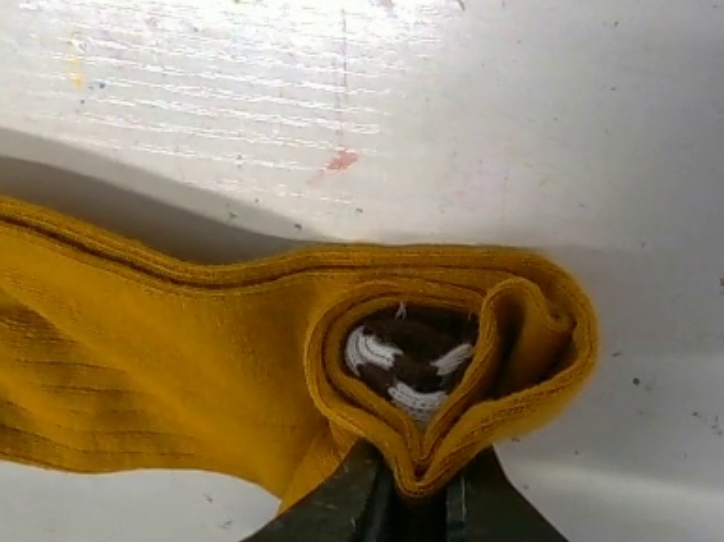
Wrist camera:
**Question:** Give me the range from the camera to the surface at (553, 91). Give it in m. Return JSON.
**Answer:** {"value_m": 0.115}

**Question:** Compute the depth of the surface at (119, 315) in camera coordinates. Give it in m. Return JSON.
**Answer:** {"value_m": 0.163}

**Question:** what depth is the surface at (132, 98) at
Give it in m. Return JSON.
**Answer:** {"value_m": 0.137}

**Question:** How far does the surface at (130, 324) sit from the surface at (478, 204) in m? Return JSON.
**Answer:** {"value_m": 0.080}

**Question:** Measure the straight-line distance from the surface at (553, 91) to the surface at (450, 382). Give it in m. Return JSON.
**Answer:** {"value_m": 0.056}

**Question:** Give me the range from the camera to the surface at (629, 339). Give it in m. Return JSON.
**Answer:** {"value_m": 0.144}

**Question:** Say the depth of the surface at (450, 382). Give it in m. Return JSON.
**Answer:** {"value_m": 0.138}

**Question:** Say which is more distant from the camera: the surface at (130, 324) or the surface at (478, 204). Return JSON.
**Answer:** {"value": "surface at (130, 324)"}

